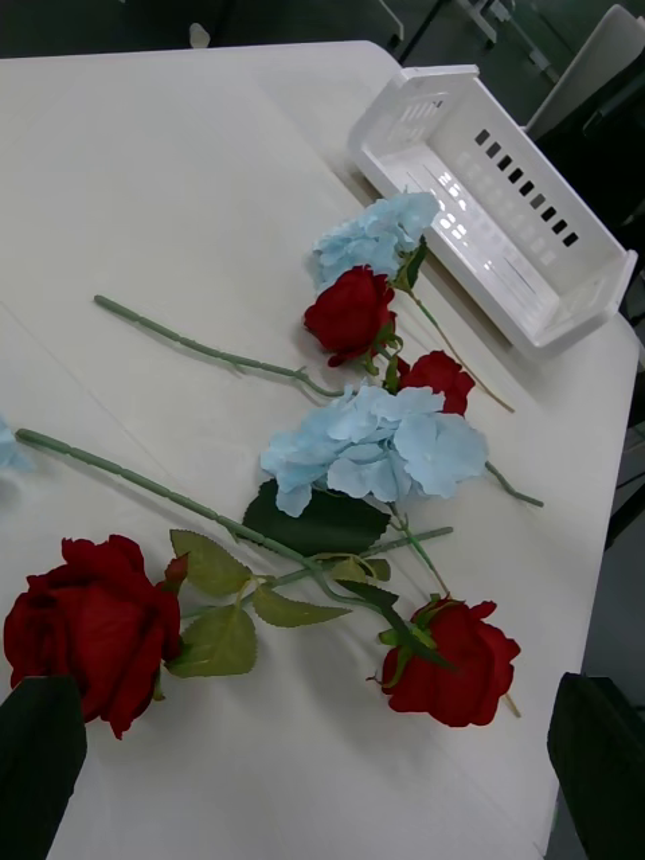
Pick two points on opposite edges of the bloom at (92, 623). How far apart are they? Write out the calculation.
Physical size ≈ 6.5 cm
Edges: (28, 590), (161, 659)
Size in the image = √((161 − 28)² + (659 − 590)²) = 150 px
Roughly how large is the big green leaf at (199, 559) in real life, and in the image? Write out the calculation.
Physical size ≈ 5.1 cm
Edges: (170, 536), (237, 590)
Size in the image = √((237 − 170)² + (590 − 536)²) = 86 px
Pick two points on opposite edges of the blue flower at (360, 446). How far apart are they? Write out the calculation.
Physical size ≈ 15.3 cm
Edges: (260, 460), (477, 431)
Size in the image = √((477 − 260)² + (460 − 431)²) = 219 px
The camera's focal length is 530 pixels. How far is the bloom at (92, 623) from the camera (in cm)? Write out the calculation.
Distance from the camera = focal length × physical size / size in the image = 530 × 6.5 / 150 = 23.0 cm
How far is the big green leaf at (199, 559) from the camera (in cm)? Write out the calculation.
Distance from the camera = focal length × physical size / size in the image = 530 × 5.1 / 86 = 31.4 cm
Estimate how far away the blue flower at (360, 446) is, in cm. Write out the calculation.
Distance from the camera = focal length × physical size / size in the image = 530 × 15.3 / 219 = 37.0 cm
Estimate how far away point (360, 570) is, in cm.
33.9
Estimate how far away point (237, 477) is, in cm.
37.0
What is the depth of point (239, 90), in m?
0.60
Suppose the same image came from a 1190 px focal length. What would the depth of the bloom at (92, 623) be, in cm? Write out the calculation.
Distance from the camera = focal length × physical size / size in the image = 1190 × 6.5 / 150 = 51.6 cm
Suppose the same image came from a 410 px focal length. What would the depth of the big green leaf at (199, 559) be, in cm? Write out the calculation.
Distance from the camera = focal length × physical size / size in the image = 410 × 5.1 / 86 = 24.3 cm
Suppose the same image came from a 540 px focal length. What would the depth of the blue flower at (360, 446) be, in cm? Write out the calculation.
Distance from the camera = focal length × physical size / size in the image = 540 × 15.3 / 219 = 37.7 cm
